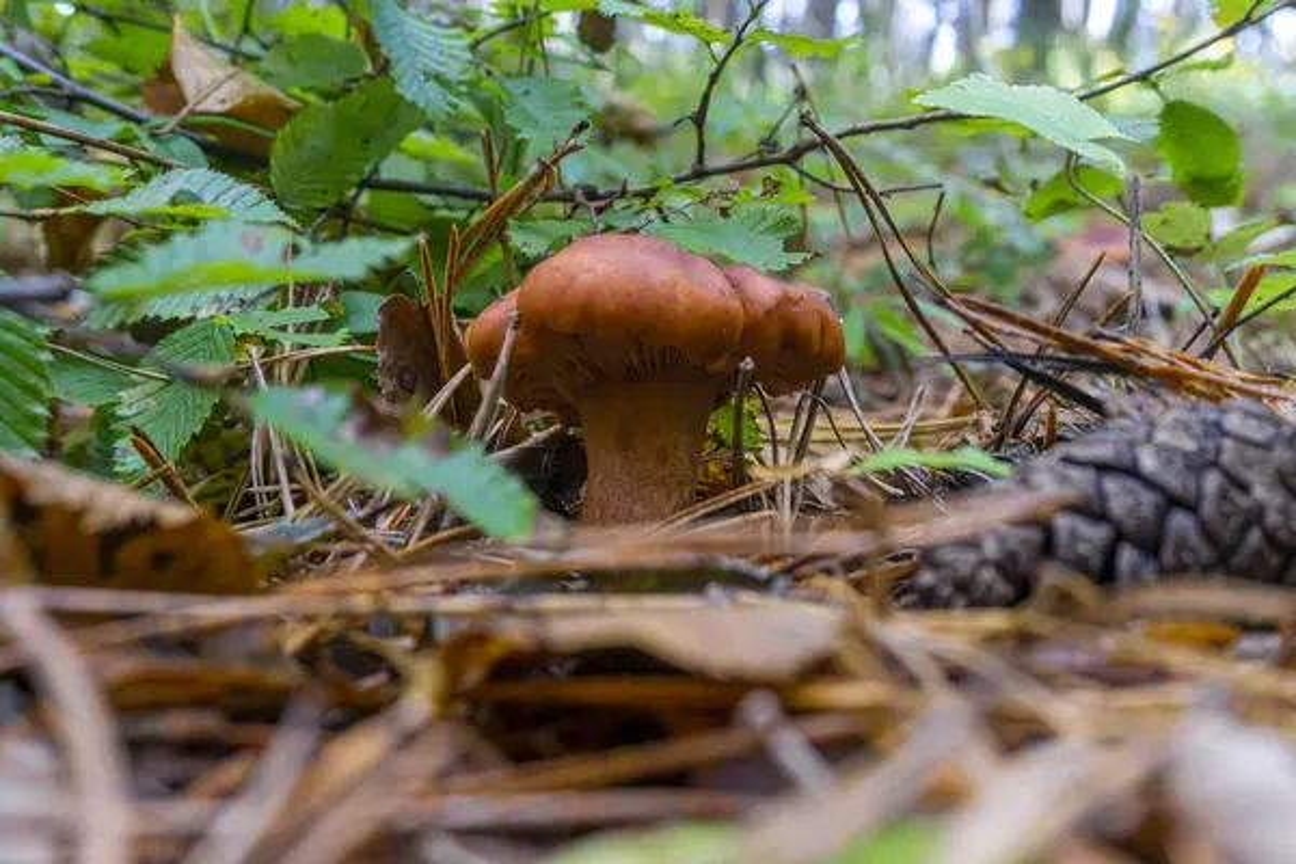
nearer the camera, the mushroom stem or the brown dry leaf at <694, 638>:
brown dry leaf
the surface at <335, 176>/the brown mushroom cap at <646, 359> farther from lens:
surface at <335, 176>
the serrated green leaf at <238, 262> distance from lens (cm):
17.1
